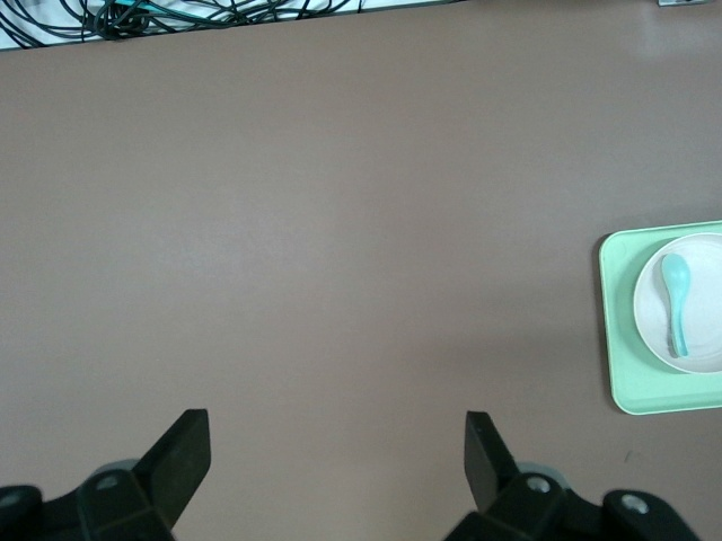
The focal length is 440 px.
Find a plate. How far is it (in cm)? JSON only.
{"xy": [701, 248], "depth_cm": 61.1}
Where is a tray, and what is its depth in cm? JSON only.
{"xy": [648, 386], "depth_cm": 63.0}
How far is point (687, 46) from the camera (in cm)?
62.0
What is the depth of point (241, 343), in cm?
64.9
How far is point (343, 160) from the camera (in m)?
0.637
